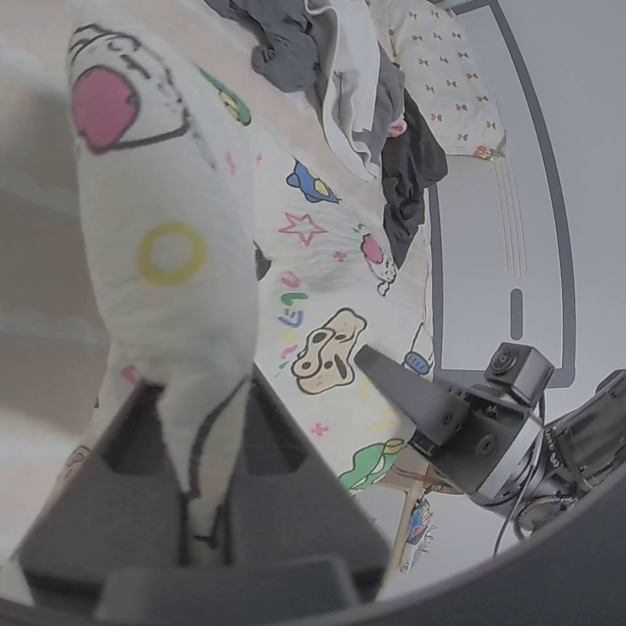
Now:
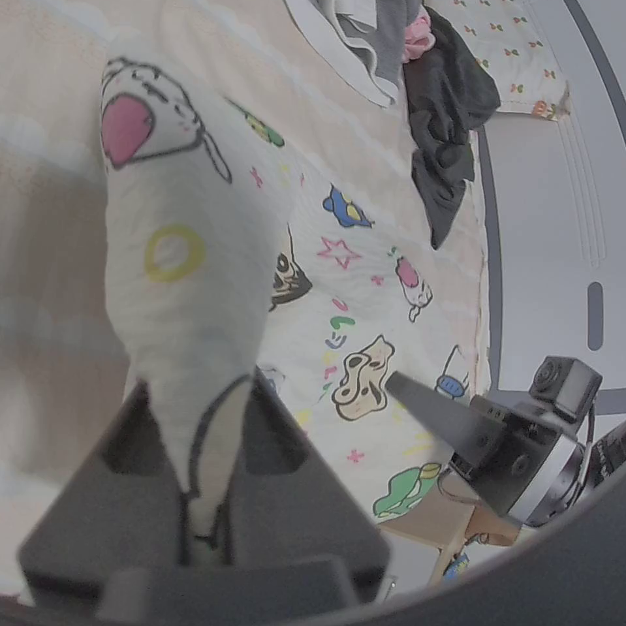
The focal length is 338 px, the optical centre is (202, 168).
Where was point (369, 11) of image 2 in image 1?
[369, 122]
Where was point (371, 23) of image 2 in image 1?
[368, 128]
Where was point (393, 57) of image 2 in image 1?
[378, 144]
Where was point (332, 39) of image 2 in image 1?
[346, 147]
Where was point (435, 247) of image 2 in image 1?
[395, 270]
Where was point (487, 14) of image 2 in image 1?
[445, 71]
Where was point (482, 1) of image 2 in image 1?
[442, 59]
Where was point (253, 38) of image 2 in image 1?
[310, 164]
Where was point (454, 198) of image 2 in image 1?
[409, 235]
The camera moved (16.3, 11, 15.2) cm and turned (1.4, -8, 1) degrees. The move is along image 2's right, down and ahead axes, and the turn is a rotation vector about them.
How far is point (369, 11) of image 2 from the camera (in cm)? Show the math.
Same point in image 1: (369, 122)
Lens distortion: too large to triangulate
Depth by eye ≈ 34.4 cm
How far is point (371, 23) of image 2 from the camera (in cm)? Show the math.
Same point in image 1: (368, 128)
Lens distortion: too large to triangulate
Depth by eye ≈ 35.1 cm
